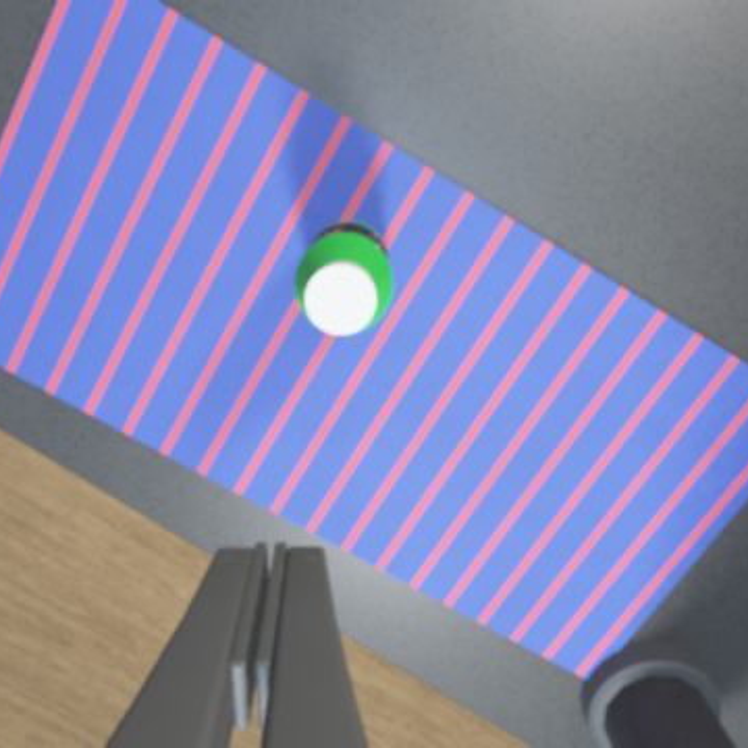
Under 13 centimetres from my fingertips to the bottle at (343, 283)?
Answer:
no
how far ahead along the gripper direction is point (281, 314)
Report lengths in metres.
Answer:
Roughly 0.335 metres ahead of the tips.
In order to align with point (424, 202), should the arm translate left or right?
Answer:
I'd say right.
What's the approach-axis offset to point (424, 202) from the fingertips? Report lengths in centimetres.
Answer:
Point (424, 202) is 33.4 centimetres ahead.
